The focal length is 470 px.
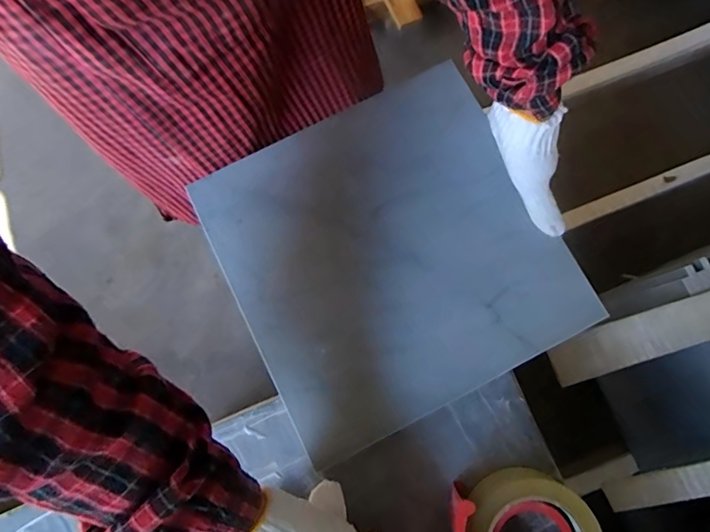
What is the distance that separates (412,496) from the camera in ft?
1.379

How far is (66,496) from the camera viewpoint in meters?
0.254

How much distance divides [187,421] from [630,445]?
2.659 feet

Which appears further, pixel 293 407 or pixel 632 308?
pixel 632 308

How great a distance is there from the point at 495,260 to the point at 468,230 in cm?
3.9

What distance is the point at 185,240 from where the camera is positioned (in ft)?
3.771

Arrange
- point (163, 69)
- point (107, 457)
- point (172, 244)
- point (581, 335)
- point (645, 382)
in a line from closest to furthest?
point (107, 457) < point (163, 69) < point (581, 335) < point (645, 382) < point (172, 244)

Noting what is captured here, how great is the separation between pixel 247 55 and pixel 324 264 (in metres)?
0.231

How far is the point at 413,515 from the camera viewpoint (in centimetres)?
41.8

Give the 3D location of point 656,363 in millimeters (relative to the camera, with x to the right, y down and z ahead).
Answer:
(447, 145, 671)

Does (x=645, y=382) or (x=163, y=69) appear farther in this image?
(x=645, y=382)

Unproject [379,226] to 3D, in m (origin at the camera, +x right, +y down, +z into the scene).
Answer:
(0.025, -0.039, 0.465)

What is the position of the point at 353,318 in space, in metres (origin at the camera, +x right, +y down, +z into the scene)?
(-0.001, 0.050, 0.448)

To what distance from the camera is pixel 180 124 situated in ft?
1.738

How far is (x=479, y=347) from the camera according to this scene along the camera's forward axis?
1.408 ft

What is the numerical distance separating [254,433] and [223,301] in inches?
28.22

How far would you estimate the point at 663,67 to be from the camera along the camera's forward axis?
1038 mm

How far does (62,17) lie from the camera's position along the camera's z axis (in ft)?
1.253

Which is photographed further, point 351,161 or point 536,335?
point 351,161

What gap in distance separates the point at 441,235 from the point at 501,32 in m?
0.193

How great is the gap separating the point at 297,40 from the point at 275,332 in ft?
1.154

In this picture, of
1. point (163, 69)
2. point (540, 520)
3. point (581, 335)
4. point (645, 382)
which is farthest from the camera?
point (645, 382)

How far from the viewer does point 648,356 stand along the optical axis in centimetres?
56.0
